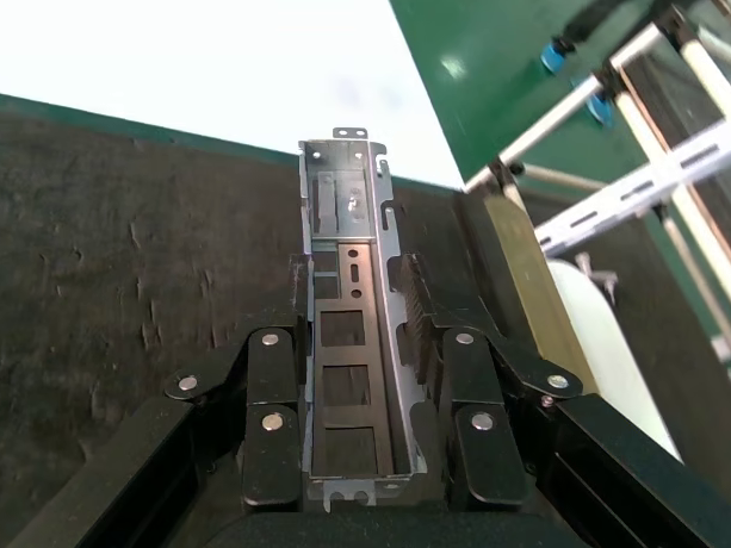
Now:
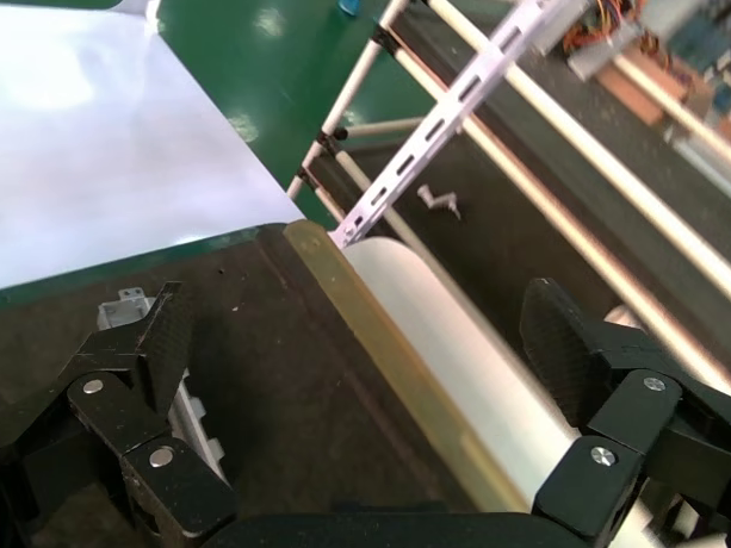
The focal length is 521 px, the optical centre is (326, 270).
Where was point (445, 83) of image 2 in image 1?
[668, 144]
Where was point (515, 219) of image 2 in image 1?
[675, 328]
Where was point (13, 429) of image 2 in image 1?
on the gripper
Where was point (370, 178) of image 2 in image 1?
[532, 223]
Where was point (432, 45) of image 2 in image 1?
[667, 99]
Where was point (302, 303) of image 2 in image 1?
[484, 287]
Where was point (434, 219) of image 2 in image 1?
hidden
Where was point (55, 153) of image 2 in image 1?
[257, 54]
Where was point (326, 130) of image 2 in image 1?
[503, 159]
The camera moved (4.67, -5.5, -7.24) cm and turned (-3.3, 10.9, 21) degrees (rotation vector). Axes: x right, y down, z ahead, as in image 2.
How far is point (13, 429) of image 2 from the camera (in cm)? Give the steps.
Match in image 1: it moves with the camera, so can't triangulate
Depth by eye ≈ 9.3 cm
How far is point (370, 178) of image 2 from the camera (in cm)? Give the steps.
Match in image 1: (532, 223)
Lens distortion: small
With the camera's turn undone = (532, 223) rotated by (3.3, -10.9, -21) degrees = (394, 146)
Parallax in y = 146 − 178 = -32 px
Pixels from centre = 146 − 270 = -124 px
Depth = (focal length × move down − pixels from centre × move ahead) ÷ parallax = (521 × (-5.5) − (-124) × (-7.24)) ÷ (-32) = (-2865.5 − 897.76) ÷ (-32) = -3763.26 ÷ (-32) = 117.6 cm
